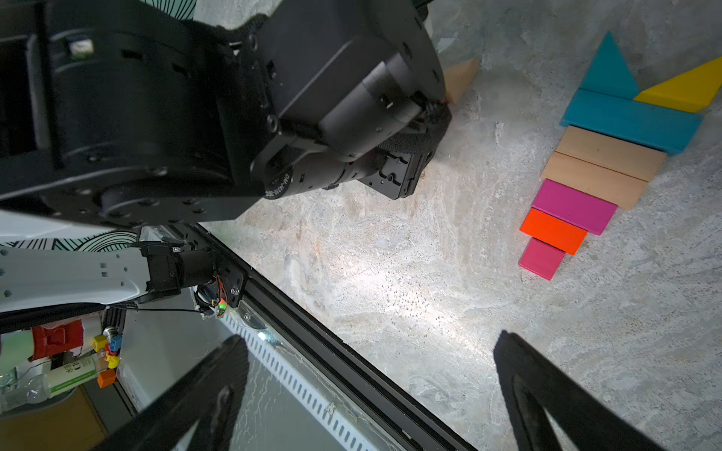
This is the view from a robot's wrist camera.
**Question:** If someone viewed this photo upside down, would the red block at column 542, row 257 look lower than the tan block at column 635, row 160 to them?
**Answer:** No.

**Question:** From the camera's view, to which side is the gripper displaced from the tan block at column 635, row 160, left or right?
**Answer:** Left.

